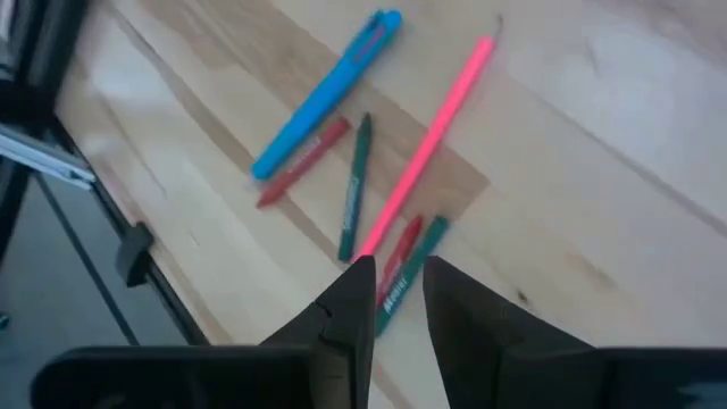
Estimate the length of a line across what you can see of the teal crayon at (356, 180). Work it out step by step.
Actual span ≈ 8.7 cm
Endpoints: (343, 261), (368, 114)
Apparent span = sqrt((368 - 343)^2 + (261 - 114)^2) = 149 px
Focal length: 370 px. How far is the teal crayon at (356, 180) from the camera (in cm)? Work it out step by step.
Distance = focal length * actual span / apparent span = 370 * 8.7 / 149 = 21.6 cm
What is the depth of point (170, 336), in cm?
31.1
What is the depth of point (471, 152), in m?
0.19
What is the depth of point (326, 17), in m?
0.23
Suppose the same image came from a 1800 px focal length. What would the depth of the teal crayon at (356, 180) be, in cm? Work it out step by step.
Distance = focal length * actual span / apparent span = 1800 * 8.7 / 149 = 105.1 cm
